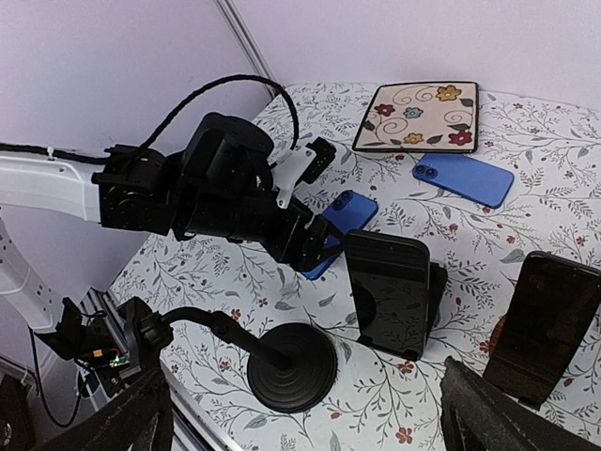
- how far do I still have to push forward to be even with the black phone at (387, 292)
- Approx. 6 in.
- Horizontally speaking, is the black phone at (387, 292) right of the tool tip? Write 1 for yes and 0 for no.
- 1
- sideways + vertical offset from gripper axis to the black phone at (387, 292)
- 3 in to the right, 3 in down.
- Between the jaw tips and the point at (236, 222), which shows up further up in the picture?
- The point at (236, 222).
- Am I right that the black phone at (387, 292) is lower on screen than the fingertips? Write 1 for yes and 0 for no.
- 0.
